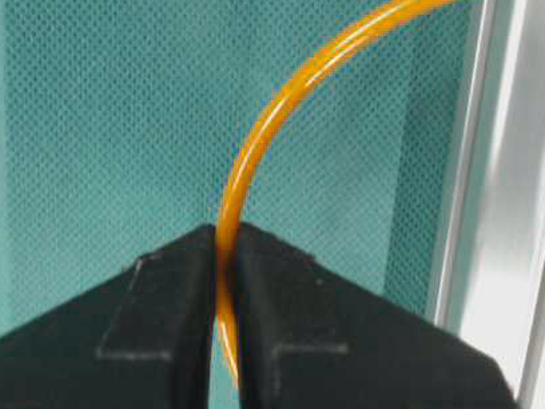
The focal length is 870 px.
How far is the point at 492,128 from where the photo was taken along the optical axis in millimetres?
166

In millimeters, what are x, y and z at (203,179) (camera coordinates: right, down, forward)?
(-16, -6, 199)

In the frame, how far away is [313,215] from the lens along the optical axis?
20.1cm

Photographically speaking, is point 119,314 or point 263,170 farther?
point 263,170

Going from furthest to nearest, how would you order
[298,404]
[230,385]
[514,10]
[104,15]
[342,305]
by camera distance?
1. [230,385]
2. [104,15]
3. [514,10]
4. [342,305]
5. [298,404]

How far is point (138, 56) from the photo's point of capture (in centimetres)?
18.9

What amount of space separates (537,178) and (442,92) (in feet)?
0.106

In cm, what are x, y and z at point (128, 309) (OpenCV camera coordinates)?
(-1.7, 1.2, 10.0)

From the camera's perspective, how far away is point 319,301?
0.106 meters

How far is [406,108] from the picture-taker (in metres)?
0.193

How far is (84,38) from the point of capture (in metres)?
0.188

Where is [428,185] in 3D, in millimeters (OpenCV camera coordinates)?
(35, -4, 198)

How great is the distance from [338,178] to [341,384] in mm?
118

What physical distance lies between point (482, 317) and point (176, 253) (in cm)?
7.8

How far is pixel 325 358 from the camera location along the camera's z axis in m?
0.088

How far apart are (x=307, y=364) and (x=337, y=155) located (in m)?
0.113

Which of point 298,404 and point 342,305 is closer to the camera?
point 298,404

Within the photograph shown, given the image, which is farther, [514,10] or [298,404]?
[514,10]

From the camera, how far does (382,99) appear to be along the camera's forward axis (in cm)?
19.2

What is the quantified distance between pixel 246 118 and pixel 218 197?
20mm

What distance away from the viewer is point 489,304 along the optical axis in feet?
0.583

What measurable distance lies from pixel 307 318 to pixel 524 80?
8.4 cm

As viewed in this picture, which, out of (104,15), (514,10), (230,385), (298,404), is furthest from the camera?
(230,385)
